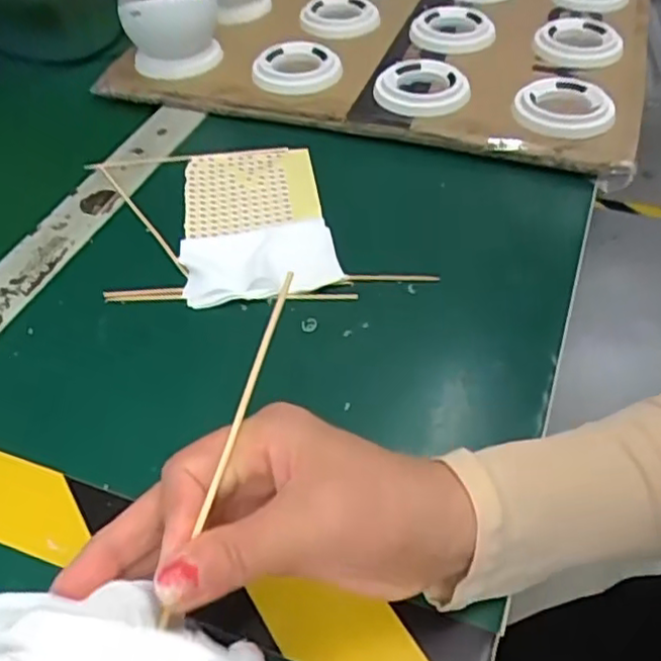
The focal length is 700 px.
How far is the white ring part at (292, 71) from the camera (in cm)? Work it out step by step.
Edge pixels: (251, 69), (342, 69)
Real span ~ 7.4 cm
Apparent span = 342 - 251 = 91 px
Depth = focal length * real span / apparent span = 700 * 7.4 / 91 = 56.9 cm
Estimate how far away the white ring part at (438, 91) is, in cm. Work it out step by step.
Edge pixels: (372, 89), (470, 89)
Real span ~ 7.5 cm
Apparent span = 470 - 372 = 98 px
Depth = focal length * real span / apparent span = 700 * 7.5 / 98 = 53.6 cm
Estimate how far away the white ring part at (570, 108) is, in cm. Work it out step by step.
Edge pixels: (513, 102), (616, 113)
Real span ~ 7.4 cm
Apparent span = sqrt((616 - 513)**2 + (113 - 102)**2) = 104 px
Depth = focal length * real span / apparent span = 700 * 7.4 / 104 = 49.8 cm
